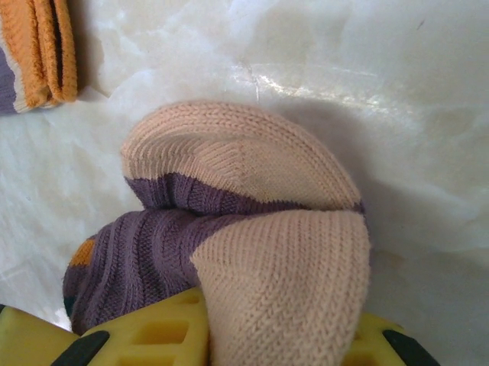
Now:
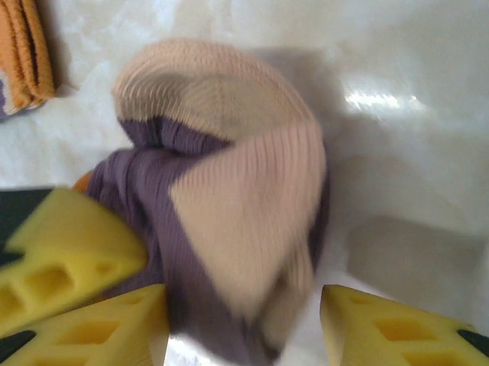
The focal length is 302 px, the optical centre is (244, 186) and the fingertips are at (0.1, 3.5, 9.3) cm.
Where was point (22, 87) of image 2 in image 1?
[41, 88]
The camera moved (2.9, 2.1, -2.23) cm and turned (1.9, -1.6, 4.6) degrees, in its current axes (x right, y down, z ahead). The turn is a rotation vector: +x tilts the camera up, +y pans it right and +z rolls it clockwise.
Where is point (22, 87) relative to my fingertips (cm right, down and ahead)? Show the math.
In image 1: (41, 88)
Lens distortion: small
Without the rotation = (41, 88) rotated by (-1.9, 1.6, -4.6) degrees = (48, 116)
Disparity in y = 116 - 87 = 29 px
Pixels from centre = 116 - 186 = -70 px
Depth = (focal length * move down - pixels from centre * move ahead) / disparity = (302 * 2.1 - (-70) * (-2.23)) / 29 = (634.2 - 156.1) / 29 = 478.1 / 29 = 16.5 cm
Right of the camera ~ -12.3 cm
Down from the camera ~ -5.5 cm
Offset = (right, down, depth) - fingertips = (-12.3, -5.5, 16.5) - (0.1, 3.5, 9.3) = (-12.4, -9.0, 7.2) cm
Is that point where the fingertips would close? no
